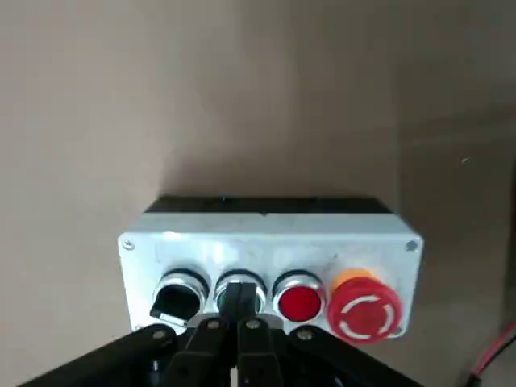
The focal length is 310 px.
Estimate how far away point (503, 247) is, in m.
0.24
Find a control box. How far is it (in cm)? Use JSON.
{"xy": [332, 264], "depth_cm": 17.4}
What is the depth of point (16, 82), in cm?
20.8
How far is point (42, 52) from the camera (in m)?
0.20
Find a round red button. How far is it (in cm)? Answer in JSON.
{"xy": [364, 310], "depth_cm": 15.9}
